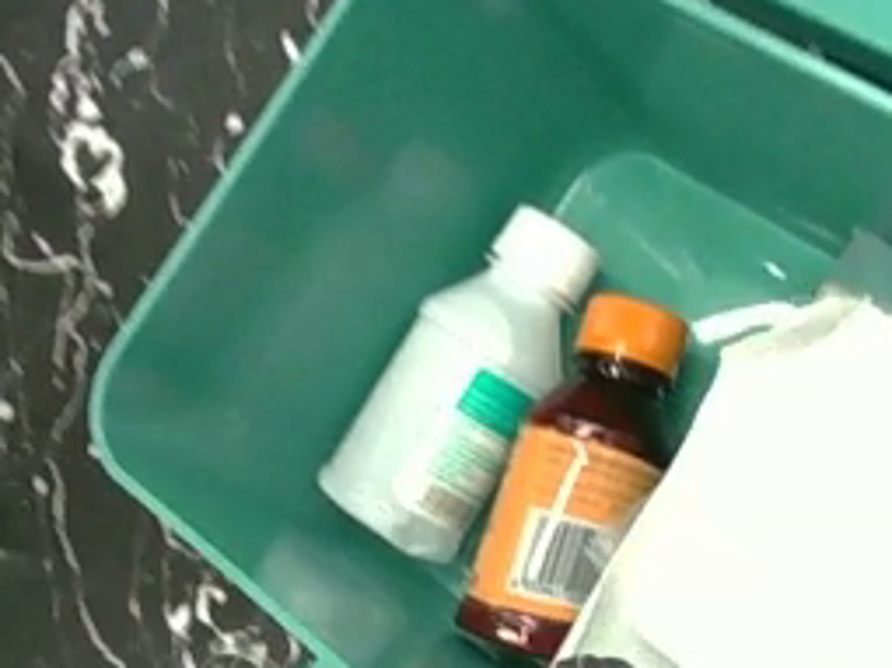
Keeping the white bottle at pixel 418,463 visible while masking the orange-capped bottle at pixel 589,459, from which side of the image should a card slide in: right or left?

Right.

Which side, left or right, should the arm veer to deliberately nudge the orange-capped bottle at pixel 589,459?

Right.

